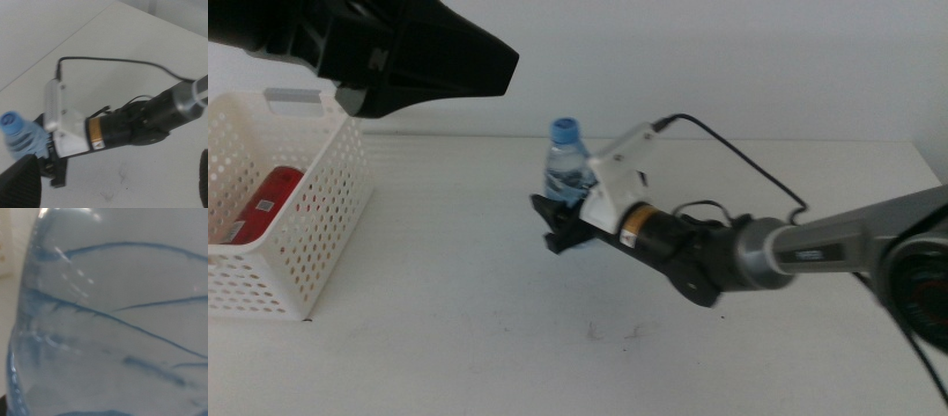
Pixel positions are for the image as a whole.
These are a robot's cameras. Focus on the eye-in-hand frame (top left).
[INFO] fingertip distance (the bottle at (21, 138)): 34.7 centimetres.
